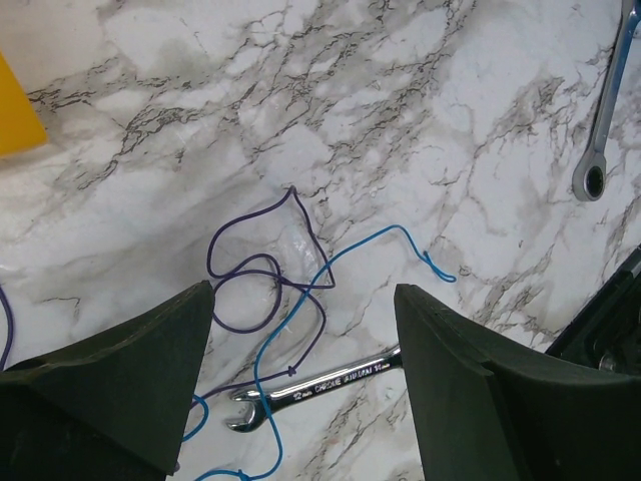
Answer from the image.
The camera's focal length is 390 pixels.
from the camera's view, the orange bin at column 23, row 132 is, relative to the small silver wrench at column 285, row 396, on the left.
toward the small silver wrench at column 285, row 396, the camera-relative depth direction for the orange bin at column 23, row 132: farther
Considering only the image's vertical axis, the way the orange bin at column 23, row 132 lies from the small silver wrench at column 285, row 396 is up.
